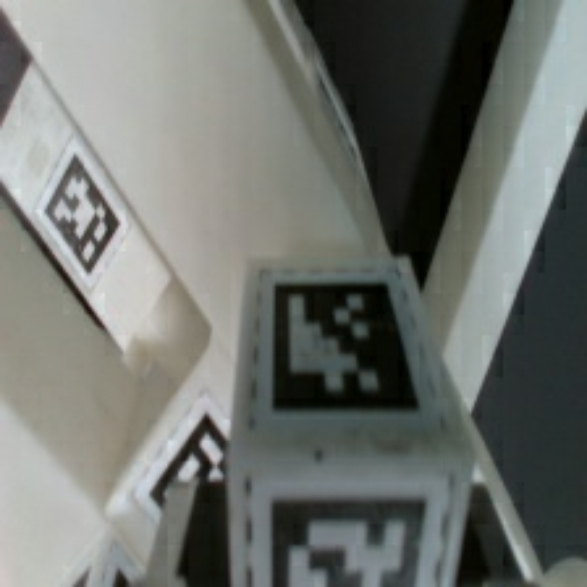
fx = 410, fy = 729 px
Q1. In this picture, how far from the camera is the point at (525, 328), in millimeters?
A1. 204 mm

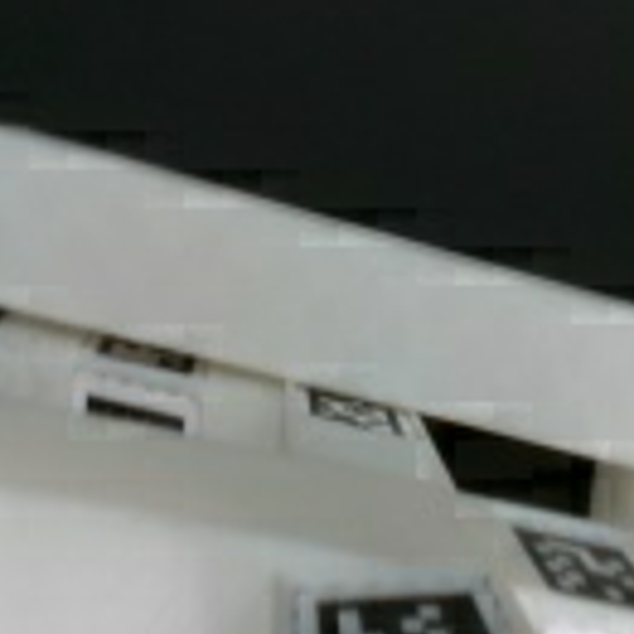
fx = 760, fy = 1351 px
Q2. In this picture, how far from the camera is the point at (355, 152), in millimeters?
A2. 195 mm

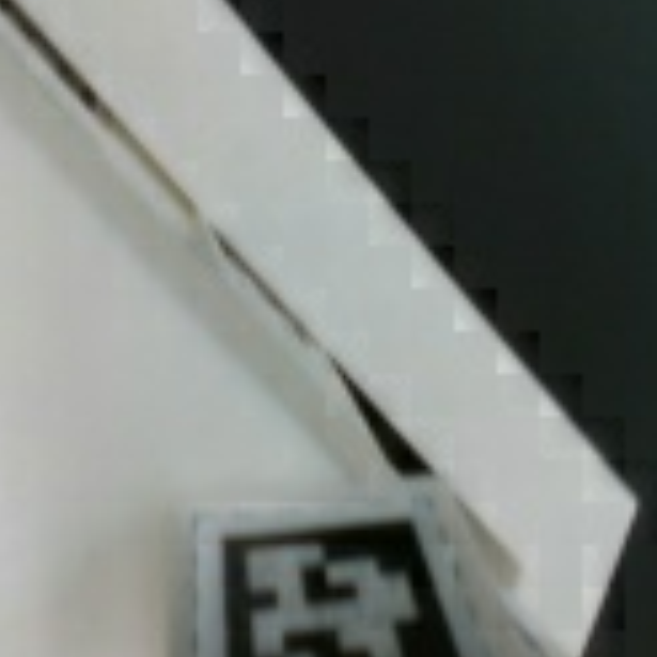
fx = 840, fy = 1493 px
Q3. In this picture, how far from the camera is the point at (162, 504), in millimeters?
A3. 91 mm

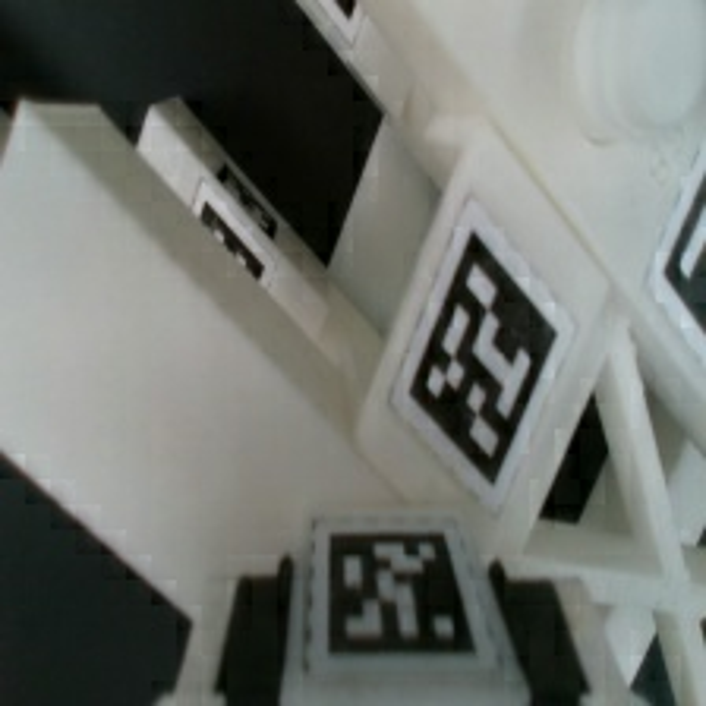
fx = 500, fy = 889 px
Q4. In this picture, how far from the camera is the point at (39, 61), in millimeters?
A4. 162 mm

